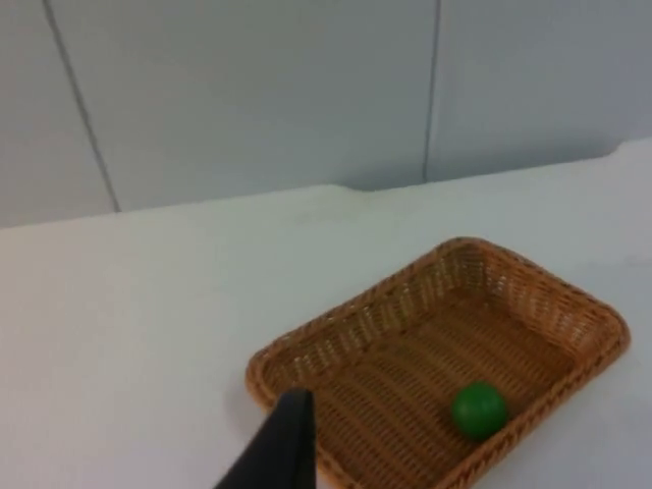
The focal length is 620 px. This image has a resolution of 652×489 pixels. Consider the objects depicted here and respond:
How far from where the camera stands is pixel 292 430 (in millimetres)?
130

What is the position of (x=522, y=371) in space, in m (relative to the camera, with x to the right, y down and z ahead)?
(0.177, 0.107, 0.579)

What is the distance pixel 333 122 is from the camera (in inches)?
30.64

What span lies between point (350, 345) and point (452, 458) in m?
0.135

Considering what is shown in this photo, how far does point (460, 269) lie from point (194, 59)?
1.201ft

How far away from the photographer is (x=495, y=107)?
0.827 meters

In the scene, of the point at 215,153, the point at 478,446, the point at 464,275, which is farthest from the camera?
the point at 215,153

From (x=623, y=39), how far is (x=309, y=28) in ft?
1.357

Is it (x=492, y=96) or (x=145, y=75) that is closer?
(x=145, y=75)

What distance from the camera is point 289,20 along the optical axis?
0.681 meters

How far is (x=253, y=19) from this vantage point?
67.0cm

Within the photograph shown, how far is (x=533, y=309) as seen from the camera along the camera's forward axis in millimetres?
617

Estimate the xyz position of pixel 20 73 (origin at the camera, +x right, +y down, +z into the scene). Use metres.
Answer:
(-0.322, -0.190, 0.657)

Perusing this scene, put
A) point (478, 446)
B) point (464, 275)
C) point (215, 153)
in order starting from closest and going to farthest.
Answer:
point (478, 446)
point (464, 275)
point (215, 153)

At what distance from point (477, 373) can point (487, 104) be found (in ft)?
1.301

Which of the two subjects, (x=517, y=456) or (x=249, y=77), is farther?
(x=249, y=77)

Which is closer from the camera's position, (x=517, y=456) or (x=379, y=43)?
(x=517, y=456)

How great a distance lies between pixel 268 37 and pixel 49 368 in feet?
1.340

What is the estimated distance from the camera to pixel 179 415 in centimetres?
55.4

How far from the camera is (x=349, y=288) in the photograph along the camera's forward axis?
678 mm

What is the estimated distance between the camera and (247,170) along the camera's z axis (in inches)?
31.27

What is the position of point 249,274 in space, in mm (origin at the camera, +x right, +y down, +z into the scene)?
(-90, 21, 696)

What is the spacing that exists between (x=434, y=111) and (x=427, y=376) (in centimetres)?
38.0
